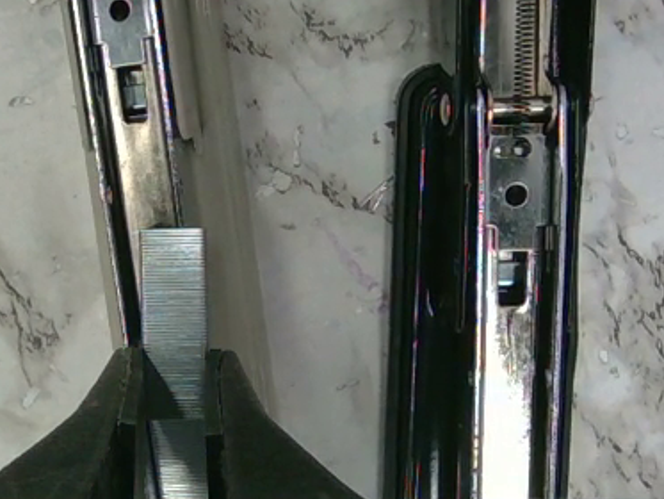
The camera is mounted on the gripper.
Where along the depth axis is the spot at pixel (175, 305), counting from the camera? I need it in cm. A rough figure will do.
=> 14 cm
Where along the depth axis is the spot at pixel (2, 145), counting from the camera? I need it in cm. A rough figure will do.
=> 17 cm
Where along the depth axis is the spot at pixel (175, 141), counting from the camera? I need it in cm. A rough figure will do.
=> 15 cm
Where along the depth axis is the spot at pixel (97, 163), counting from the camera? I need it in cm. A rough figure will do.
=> 16 cm
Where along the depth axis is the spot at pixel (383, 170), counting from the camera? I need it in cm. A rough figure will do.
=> 17 cm
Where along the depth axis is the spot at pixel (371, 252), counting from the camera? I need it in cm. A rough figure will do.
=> 18 cm
